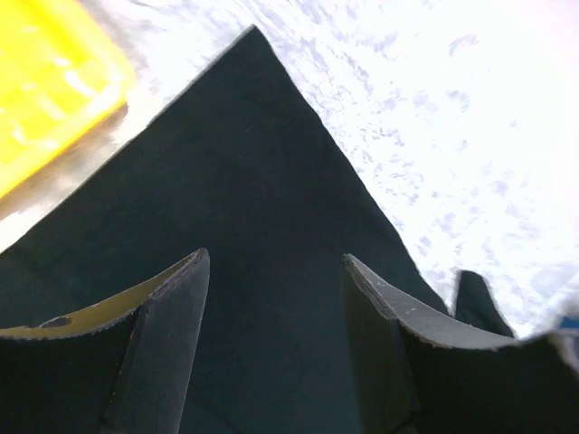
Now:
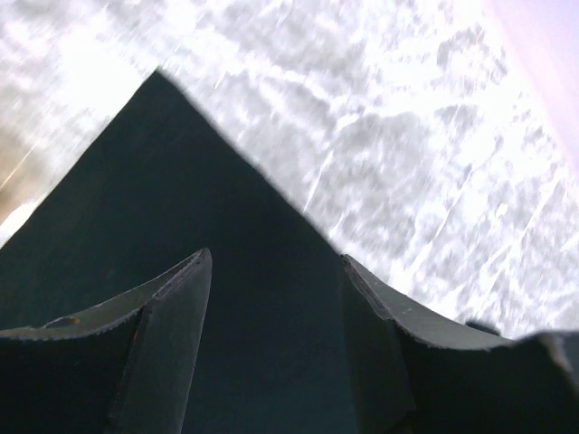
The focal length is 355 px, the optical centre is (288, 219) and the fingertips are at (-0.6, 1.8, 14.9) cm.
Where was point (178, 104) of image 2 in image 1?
[264, 54]
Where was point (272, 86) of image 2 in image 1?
[331, 52]
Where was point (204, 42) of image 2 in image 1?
[286, 10]
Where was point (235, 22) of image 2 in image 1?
[310, 0]
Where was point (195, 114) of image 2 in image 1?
[275, 65]
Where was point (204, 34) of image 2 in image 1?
[286, 5]
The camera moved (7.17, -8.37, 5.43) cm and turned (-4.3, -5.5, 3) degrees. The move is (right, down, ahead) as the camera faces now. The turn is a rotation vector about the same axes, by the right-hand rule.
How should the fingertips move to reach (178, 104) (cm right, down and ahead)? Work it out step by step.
Same point in image 1: (264, 54)
Lens distortion: small
With the camera's turn undone = (264, 54) rotated by (4.3, 5.5, -3) degrees = (288, 22)
Disparity in x = 288 − 178 = 110 px
Pixels from centre = 288 − 288 = 0 px
Depth = (focal length × move right − pixels from centre × move ahead) ÷ disparity = (355 × 7.17 − 0 × 5.43) ÷ 110 = (2545.35 − 0) ÷ 110 = 2545.35 ÷ 110 = 23.1 cm
Right of the camera = (x − centre x) × depth ÷ focal length = (178 − 288) × 23.1 ÷ 355 = -7.2 cm
Down from the camera = (y − centre y) × depth ÷ focal length = (104 − 219) × 23.1 ÷ 355 = -7.5 cm
From the fingertips = (right, down, depth) − fingertips = (-7.2, -7.5, 23.1) − (-0.6, 1.8, 14.9) = (-6.6, -9.3, 8.2) cm
Between the fingers? no
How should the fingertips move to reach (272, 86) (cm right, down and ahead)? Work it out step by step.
Same point in image 1: (331, 52)
Lens distortion: small
With the camera's turn undone = (331, 52) rotated by (4.3, 5.5, -3) degrees = (358, 12)
Disparity in x = 358 − 272 = 86 px
Pixels from centre = 358 − 288 = 70 px
Depth = (focal length × move right − pixels from centre × move ahead) ÷ disparity = (355 × 7.17 − 70 × 5.43) ÷ 86 = (2545.35 − 380.1) ÷ 86 = 2165.25 ÷ 86 = 25.2 cm
Right of the camera = (x − centre x) × depth ÷ focal length = (272 − 288) × 25.2 ÷ 355 = -1.1 cm
Down from the camera = (y − centre y) × depth ÷ focal length = (86 − 219) × 25.2 ÷ 355 = -9.4 cm
From the fingertips = (right, down, depth) − fingertips = (-1.1, -9.4, 25.2) − (-0.6, 1.8, 14.9) = (-0.5, -11.2, 10.3) cm
Between the fingers? no
